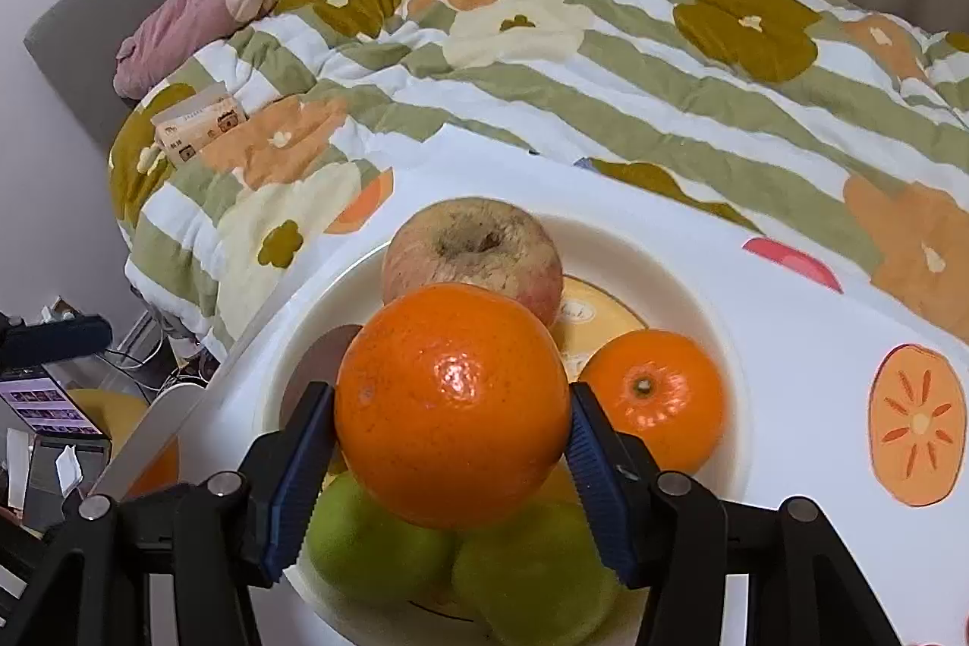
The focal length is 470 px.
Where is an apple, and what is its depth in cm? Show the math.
Location: (474, 256)
Endpoints: (389, 244), (562, 270)
Apparent size = √((562 - 389)² + (270 - 244)²) = 175 px
Physical size ≈ 6.6 cm
Depth = focal length · physical size / apparent size = 470 · 6.6 / 175 = 17.7 cm
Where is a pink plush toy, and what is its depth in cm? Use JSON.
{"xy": [186, 20], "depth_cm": 73.9}
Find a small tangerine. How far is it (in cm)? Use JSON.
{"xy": [660, 400], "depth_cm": 13.4}
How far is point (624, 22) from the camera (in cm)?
63.7
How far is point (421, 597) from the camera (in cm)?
15.1
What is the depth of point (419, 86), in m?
0.705
